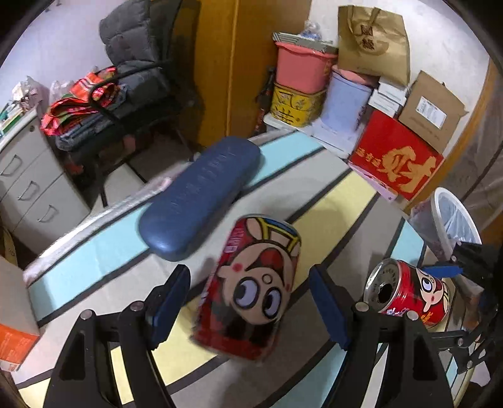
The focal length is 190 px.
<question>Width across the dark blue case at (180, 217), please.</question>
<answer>approximately 5.1 centimetres</answer>
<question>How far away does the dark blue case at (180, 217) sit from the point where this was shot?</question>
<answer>approximately 13.9 centimetres</answer>
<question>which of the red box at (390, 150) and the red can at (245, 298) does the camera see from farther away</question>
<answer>the red box</answer>
